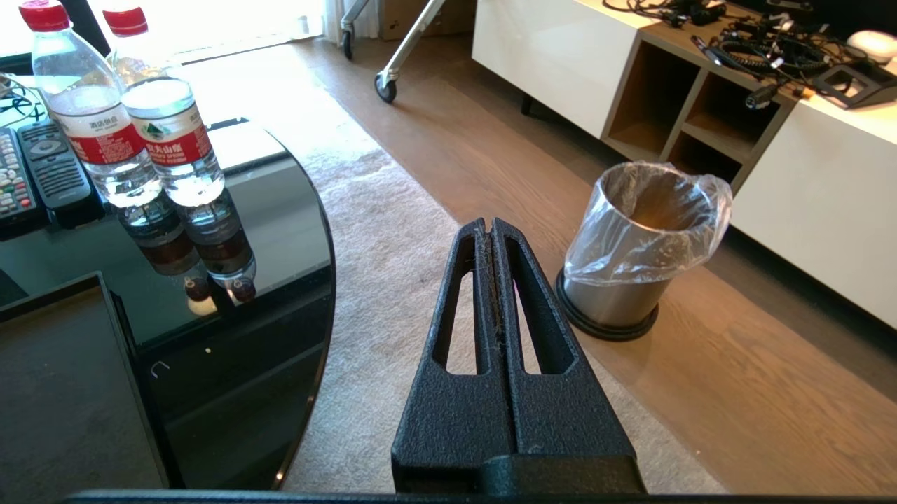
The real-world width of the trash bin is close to 19 cm.
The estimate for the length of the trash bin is 36 cm.
